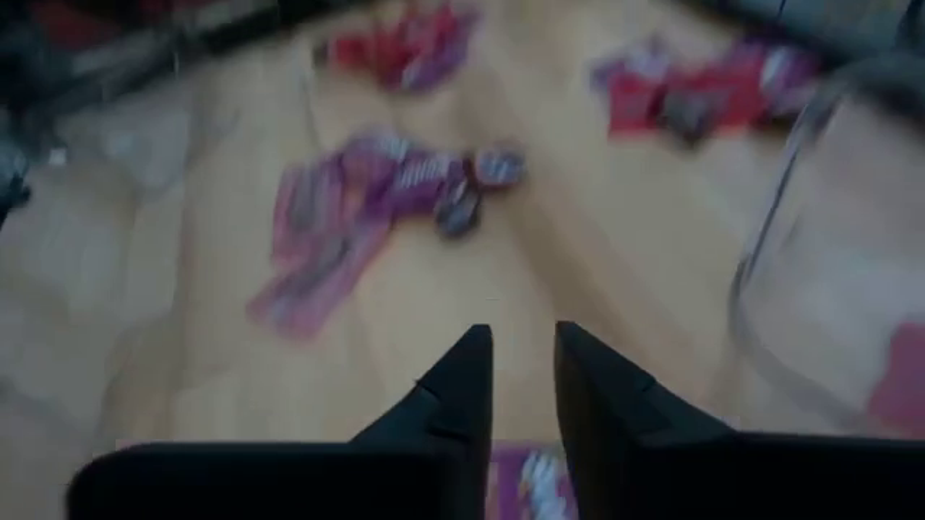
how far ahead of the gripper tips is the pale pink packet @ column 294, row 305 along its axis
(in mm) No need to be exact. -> 198 millimetres
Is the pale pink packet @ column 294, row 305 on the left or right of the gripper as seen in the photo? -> left
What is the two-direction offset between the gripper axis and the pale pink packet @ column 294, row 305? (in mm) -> left: 131 millimetres; down: 86 millimetres
